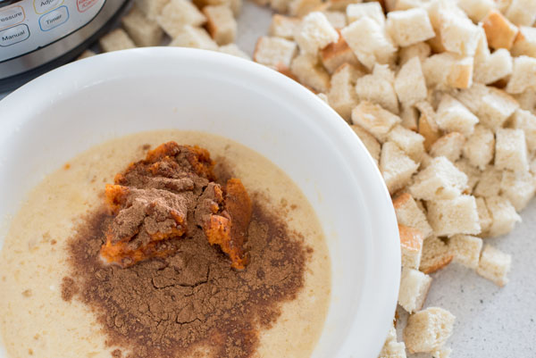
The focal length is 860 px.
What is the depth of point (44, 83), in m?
0.424
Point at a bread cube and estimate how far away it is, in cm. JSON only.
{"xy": [488, 104], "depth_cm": 48.1}
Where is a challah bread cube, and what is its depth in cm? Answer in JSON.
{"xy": [439, 181], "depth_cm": 45.6}
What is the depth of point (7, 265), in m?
0.417
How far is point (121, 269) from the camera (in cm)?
41.3
